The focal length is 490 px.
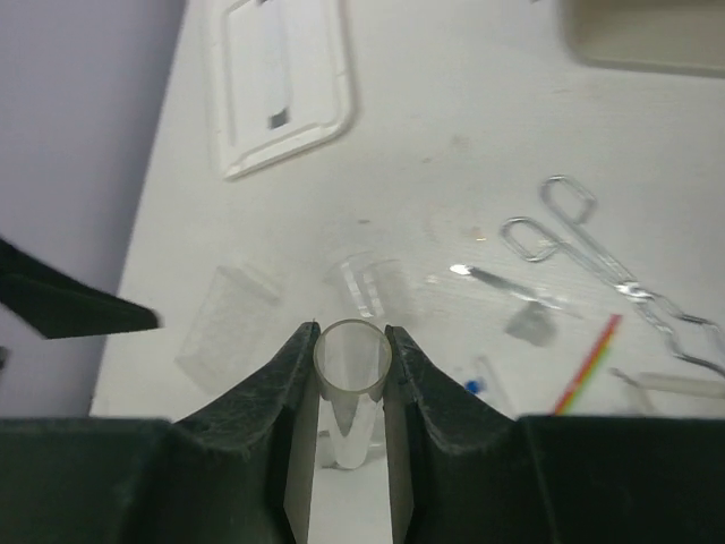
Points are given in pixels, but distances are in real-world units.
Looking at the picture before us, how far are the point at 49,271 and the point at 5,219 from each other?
47.1 cm

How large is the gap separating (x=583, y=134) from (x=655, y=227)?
0.10 meters

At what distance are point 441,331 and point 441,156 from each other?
0.18 meters

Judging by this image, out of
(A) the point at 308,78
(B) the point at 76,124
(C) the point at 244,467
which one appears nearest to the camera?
(C) the point at 244,467

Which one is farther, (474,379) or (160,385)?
(160,385)

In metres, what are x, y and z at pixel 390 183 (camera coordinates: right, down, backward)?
(0.029, -0.095, -0.524)

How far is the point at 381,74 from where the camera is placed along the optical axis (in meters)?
0.55

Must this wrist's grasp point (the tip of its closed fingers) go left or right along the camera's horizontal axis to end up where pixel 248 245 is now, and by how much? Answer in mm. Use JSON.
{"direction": "left", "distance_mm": 138}

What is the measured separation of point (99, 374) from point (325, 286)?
0.42 meters

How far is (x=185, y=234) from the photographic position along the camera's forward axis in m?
0.67

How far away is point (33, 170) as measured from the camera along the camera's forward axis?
0.65m

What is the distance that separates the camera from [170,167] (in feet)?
2.33

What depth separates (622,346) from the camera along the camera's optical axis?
395 mm

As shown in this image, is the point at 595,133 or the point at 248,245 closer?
the point at 595,133

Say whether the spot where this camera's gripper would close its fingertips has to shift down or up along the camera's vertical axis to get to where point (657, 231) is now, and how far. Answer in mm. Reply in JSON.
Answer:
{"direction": "up", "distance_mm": 50}

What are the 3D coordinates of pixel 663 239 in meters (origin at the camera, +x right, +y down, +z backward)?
(0.241, -0.026, -0.391)

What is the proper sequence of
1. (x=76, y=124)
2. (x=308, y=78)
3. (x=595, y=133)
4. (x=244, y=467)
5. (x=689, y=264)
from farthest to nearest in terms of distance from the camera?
(x=76, y=124)
(x=308, y=78)
(x=595, y=133)
(x=689, y=264)
(x=244, y=467)

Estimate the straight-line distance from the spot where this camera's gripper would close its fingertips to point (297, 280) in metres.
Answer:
0.42

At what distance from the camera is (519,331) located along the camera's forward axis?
0.44m

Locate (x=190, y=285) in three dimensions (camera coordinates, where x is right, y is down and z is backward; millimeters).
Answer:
(-229, 17, -656)

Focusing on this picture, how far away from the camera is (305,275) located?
1.847 feet

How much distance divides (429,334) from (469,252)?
3.47 inches

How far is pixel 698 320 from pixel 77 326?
1.415 feet

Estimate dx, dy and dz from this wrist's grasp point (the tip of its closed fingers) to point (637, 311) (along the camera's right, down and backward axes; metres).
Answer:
(0.224, 0.013, -0.244)

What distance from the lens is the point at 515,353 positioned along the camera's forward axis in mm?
436

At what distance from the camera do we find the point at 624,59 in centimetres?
41.3

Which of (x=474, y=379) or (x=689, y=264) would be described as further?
(x=474, y=379)
